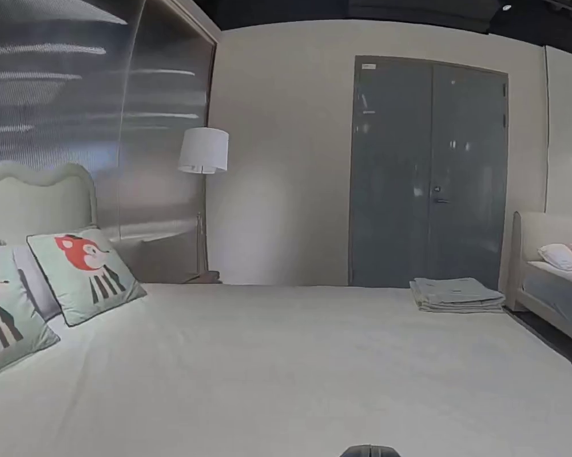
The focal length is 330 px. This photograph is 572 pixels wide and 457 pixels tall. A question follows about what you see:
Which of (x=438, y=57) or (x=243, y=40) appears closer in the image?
(x=438, y=57)

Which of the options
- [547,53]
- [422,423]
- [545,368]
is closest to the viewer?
[422,423]

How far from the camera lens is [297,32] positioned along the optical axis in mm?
2936

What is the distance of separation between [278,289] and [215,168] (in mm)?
1403

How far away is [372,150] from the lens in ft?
9.216

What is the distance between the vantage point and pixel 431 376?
1.746 feet

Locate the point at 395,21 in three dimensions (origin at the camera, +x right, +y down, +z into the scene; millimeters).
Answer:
(871, -2079, 2710)

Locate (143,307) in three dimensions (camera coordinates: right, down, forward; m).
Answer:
(-0.547, 0.261, 1.149)

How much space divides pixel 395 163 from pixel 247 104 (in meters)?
1.490

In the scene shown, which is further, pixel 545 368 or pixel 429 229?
pixel 429 229

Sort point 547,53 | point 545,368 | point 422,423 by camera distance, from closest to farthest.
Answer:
point 422,423 → point 545,368 → point 547,53

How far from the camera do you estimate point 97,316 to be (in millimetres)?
1071

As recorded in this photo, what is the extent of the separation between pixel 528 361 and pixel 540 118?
297.4cm

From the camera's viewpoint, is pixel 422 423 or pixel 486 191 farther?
pixel 486 191

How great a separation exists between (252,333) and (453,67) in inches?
117.90

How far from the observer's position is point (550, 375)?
461 mm

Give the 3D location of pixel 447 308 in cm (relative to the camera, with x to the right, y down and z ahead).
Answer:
(51.0, 24.7, 92.3)

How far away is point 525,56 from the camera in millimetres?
2405

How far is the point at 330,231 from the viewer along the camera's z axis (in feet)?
9.557

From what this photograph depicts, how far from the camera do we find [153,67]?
225.1 centimetres

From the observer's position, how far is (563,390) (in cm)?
39.8

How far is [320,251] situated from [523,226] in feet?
6.059

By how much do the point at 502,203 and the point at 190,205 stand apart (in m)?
2.802
